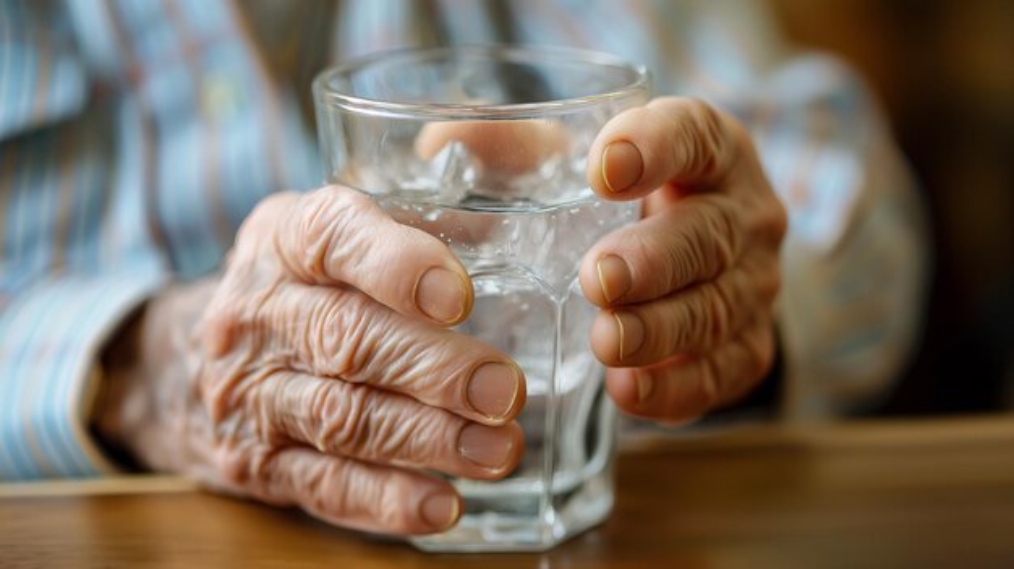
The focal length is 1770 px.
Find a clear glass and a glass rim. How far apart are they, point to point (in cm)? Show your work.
Clear glass: pixel (509, 242), depth ≈ 44.2 cm
Glass rim: pixel (475, 109), depth ≈ 42.1 cm
Offset in the image plane ≈ 3.2 cm
Depth offset = 44.2 − 42.1 = 2.1 cm
Straight-line distance = √(offset in the image plane² + depth offset²) = √(3.2² + 2.1²) = 3.8 cm
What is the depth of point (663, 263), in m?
0.454
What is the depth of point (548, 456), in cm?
46.5
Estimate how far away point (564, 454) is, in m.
0.470
